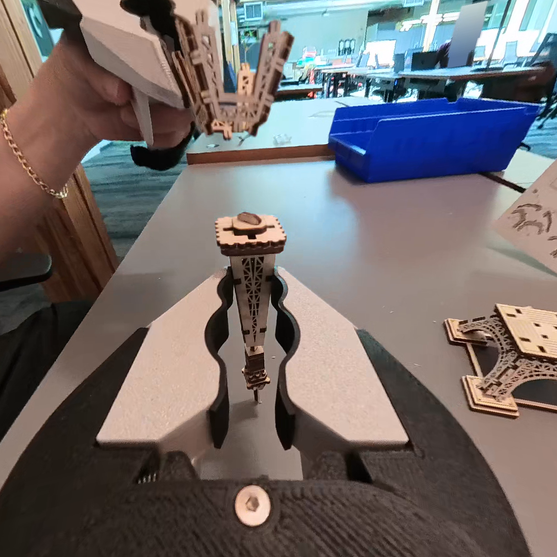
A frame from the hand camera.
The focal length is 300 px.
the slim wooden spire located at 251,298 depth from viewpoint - 5.5 inches
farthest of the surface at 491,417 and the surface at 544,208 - The surface at 544,208
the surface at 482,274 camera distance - 12.9 inches
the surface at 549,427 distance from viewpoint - 7.5 inches
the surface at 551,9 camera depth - 196.6 inches
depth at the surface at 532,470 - 6.6 inches
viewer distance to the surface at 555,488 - 6.3 inches
